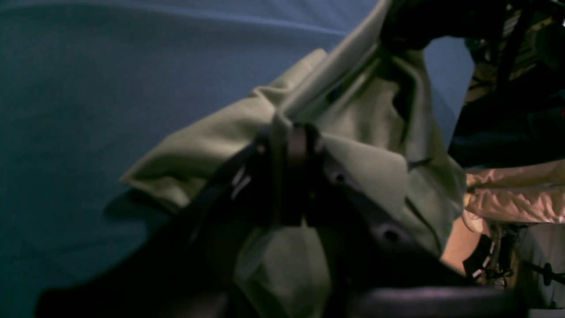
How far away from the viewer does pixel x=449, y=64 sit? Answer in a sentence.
I'd estimate 353mm.

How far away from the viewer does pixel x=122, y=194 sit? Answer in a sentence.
I'd estimate 142mm.

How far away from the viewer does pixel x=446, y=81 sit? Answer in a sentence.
I'd estimate 342mm.

